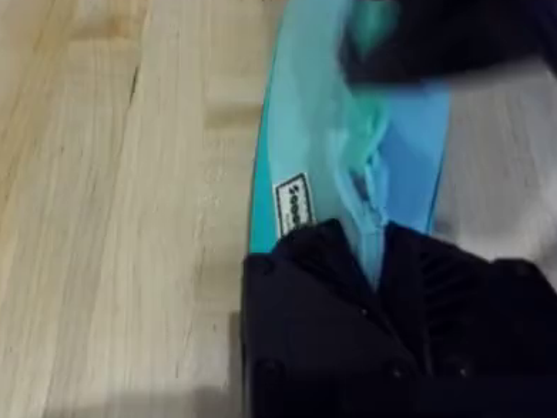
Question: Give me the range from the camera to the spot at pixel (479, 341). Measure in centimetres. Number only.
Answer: 14.4

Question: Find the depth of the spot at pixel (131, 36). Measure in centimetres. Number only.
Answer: 31.9

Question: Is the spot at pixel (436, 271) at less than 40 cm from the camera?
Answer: Yes

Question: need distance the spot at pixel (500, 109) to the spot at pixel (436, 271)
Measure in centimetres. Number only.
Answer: 18.1

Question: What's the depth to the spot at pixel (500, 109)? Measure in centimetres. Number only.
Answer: 31.1

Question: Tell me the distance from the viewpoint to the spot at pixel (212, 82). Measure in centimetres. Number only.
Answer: 30.8

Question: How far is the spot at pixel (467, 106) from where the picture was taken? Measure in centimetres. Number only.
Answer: 31.0

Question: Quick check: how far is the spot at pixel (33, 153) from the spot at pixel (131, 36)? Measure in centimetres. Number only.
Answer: 9.7

